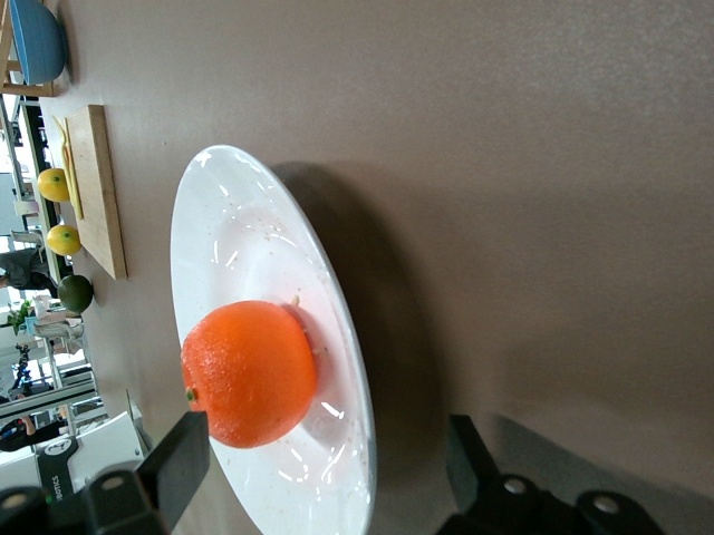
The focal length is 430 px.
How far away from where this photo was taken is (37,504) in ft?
0.326

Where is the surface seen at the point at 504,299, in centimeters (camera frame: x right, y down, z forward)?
(4.7, 1.0, 14.0)

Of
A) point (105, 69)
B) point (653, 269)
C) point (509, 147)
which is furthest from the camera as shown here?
point (105, 69)

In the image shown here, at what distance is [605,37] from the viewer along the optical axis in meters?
0.106

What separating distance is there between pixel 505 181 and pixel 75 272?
133.3cm

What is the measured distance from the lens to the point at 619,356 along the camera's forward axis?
0.378 ft

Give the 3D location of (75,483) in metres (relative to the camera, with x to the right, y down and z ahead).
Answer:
(-0.452, 0.340, 0.679)

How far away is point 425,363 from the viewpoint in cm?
17.3

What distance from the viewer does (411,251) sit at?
0.556 ft

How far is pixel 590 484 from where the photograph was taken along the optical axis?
0.128m

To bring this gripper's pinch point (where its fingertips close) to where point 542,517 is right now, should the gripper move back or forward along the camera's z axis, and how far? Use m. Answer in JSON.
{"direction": "back", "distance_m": 0.064}

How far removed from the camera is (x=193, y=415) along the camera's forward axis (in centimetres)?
14.3

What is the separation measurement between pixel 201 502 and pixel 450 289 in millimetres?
492

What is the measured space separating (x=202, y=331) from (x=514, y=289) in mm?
148

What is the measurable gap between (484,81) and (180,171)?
302 mm

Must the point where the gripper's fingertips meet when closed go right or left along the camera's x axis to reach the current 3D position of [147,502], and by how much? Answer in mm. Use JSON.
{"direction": "left", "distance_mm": 40}

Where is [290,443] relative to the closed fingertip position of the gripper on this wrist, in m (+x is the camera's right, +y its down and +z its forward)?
(-0.031, 0.044, 0.094)

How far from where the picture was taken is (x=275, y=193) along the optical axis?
0.186 meters

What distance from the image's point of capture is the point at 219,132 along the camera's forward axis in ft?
0.954

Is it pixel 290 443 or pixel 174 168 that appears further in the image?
pixel 174 168

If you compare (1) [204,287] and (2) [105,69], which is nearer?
(1) [204,287]

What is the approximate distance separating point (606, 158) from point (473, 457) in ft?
0.288

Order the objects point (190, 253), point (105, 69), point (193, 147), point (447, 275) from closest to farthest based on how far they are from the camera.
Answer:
point (447, 275), point (190, 253), point (193, 147), point (105, 69)

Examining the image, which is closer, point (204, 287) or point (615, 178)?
point (615, 178)

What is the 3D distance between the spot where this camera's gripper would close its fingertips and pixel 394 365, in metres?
0.040

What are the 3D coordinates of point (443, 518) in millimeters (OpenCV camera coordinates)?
(35, 105, 180)

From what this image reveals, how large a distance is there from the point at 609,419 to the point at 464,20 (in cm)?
12.7
